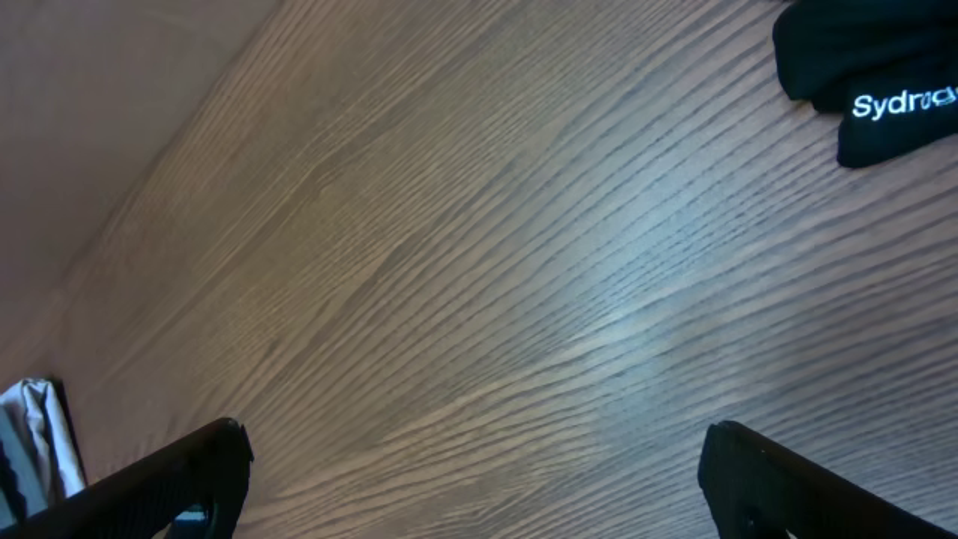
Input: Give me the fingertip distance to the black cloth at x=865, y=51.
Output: 0.238 m
